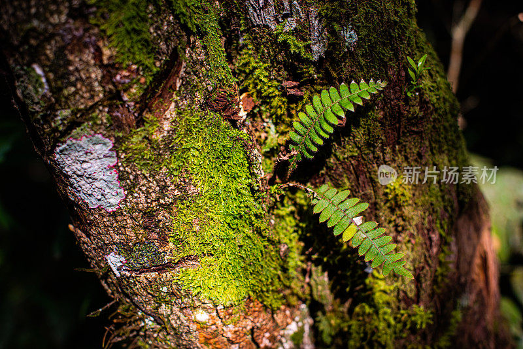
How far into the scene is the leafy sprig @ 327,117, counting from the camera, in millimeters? Looks like 204mm.
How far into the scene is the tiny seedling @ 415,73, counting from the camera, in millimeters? Looks like 228mm.
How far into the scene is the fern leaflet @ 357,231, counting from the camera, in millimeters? Looks like 214mm.
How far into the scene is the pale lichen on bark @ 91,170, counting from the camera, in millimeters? Looks like 179mm.
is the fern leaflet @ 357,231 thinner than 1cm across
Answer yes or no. No.
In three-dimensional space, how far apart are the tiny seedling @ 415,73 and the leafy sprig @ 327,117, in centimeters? I'd say 8.0cm.
